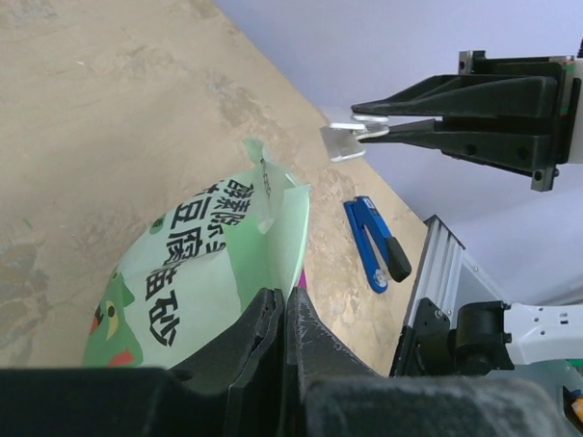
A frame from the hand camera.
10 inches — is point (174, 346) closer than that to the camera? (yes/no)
yes
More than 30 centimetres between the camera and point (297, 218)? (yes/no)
no
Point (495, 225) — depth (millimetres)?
775 millimetres
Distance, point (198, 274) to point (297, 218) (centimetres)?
6.0 centimetres
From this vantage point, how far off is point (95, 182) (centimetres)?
43.7 centimetres
